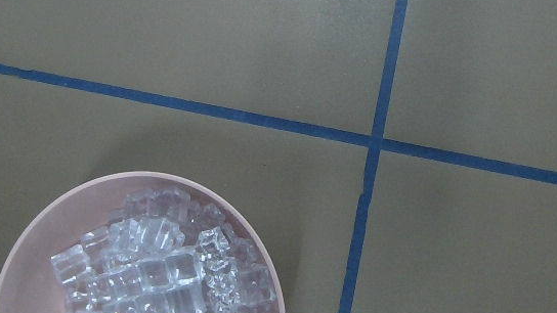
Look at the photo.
Looking at the picture, what's the actual width of the ice at pixel column 154, row 270? Answer in millimeters. Roughly is fine. Return JSON. Answer: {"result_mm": 20}
